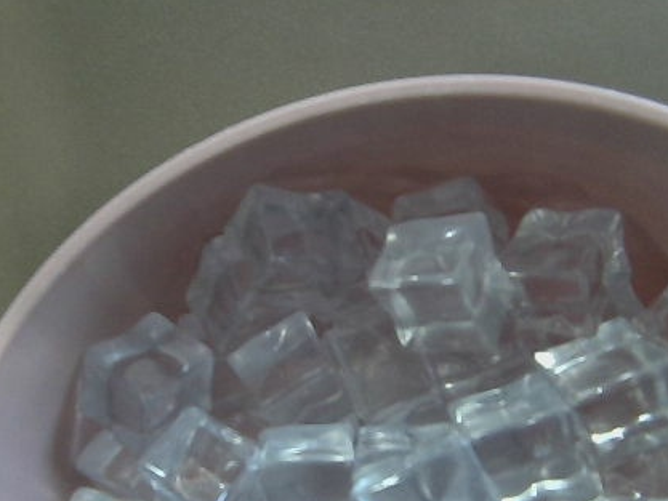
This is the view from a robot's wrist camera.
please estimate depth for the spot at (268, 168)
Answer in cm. Roughly 14.7 centimetres from the viewpoint.
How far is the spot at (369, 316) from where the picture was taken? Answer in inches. Maybe 6.7 inches.
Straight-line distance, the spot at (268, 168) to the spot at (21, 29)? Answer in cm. Approximately 13.3 centimetres.
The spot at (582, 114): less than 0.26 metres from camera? Yes.
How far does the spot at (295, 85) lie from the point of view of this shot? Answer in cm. 22.9 centimetres or so.
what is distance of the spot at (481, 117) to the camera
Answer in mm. About 138 millimetres.
